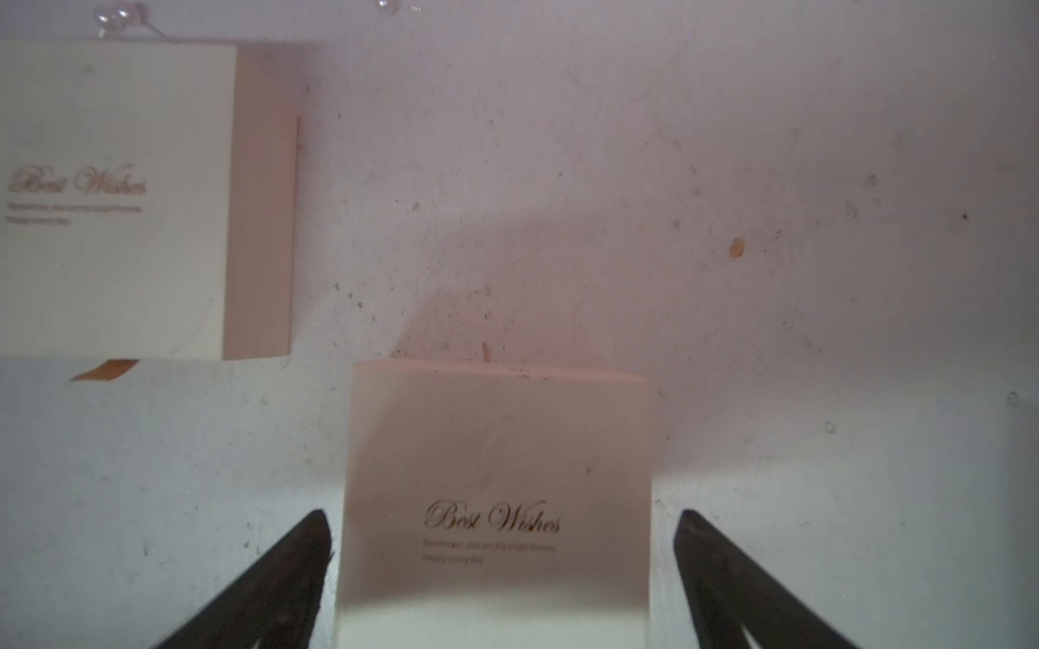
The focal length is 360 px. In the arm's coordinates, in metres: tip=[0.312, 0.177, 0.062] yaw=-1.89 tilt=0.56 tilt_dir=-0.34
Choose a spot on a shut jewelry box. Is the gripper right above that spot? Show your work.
Shut jewelry box: pixel (497, 490)
Spot straight below the gripper: (504, 512)
Offset right in the picture ~ -0.002 m
Offset up in the picture ~ 0.006 m
Picture right, in the arm's axes = (cos(yaw), sin(yaw)) = (cos(-1.89), sin(-1.89)) = (-0.314, -0.949)
Picture up, in the arm's axes = (-sin(yaw), cos(yaw)) = (0.949, -0.314)
Move = offset right * picture right + offset up * picture up = -0.002 * (-0.314, -0.949) + 0.006 * (0.949, -0.314) = (0.006, 0.000) m
New position = tip + move = (0.312, 0.177) + (0.006, 0.000) = (0.318, 0.177) m
Distance to move = sqrt(0.006**2 + 0.000**2) = 0.006 m
Lined up (within 0.02 m)? 0.006 < 0.02, so yes
